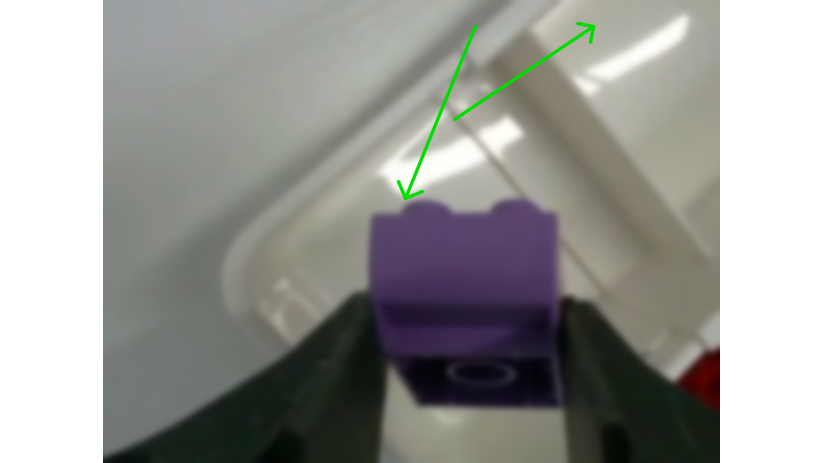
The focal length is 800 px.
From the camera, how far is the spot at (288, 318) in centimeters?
24.1
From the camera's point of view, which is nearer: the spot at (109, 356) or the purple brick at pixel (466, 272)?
purple brick at pixel (466, 272)
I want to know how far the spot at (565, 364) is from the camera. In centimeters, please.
13.3
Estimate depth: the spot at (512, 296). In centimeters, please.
13.0
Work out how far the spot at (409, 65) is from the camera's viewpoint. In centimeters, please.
24.1
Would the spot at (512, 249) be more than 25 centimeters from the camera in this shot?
no
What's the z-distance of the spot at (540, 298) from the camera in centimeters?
12.9
